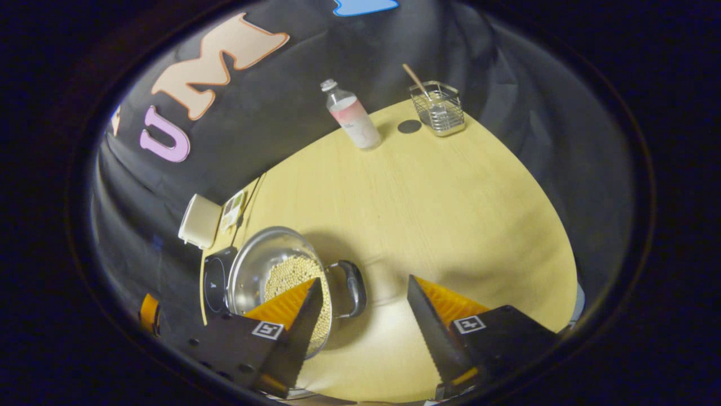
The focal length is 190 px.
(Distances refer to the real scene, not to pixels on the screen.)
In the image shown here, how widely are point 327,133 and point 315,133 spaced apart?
36 mm

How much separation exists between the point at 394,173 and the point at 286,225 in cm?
25.9

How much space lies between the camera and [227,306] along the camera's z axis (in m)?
0.283

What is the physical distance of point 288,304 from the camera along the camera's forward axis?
0.096 meters

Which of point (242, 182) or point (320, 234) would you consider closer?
point (320, 234)

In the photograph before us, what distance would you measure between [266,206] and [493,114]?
78.9 centimetres

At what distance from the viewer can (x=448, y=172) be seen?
254mm

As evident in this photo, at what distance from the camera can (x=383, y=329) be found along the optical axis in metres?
0.185

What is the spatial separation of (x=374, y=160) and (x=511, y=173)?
9.92 inches

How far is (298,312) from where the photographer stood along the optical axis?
8.7 centimetres

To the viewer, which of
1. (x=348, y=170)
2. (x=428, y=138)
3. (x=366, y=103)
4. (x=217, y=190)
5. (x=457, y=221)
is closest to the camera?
(x=457, y=221)

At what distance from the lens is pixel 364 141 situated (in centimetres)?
34.4

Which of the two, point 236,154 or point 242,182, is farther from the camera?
point 242,182

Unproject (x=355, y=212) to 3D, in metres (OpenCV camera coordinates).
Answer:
(-0.009, 0.009, 0.302)

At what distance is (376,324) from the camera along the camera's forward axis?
0.192 m

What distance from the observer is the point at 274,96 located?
1.094 feet

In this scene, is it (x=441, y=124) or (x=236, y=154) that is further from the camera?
(x=236, y=154)

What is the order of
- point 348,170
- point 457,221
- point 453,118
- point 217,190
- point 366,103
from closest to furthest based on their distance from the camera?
point 457,221, point 453,118, point 348,170, point 366,103, point 217,190

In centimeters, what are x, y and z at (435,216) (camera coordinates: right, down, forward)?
(10.2, 1.4, 23.2)

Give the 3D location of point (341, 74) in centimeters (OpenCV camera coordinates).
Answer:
(-4.8, -36.2, 32.1)

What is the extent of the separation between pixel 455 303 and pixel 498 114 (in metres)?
0.641

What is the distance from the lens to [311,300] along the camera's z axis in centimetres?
10.8

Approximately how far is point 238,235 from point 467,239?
60.1cm
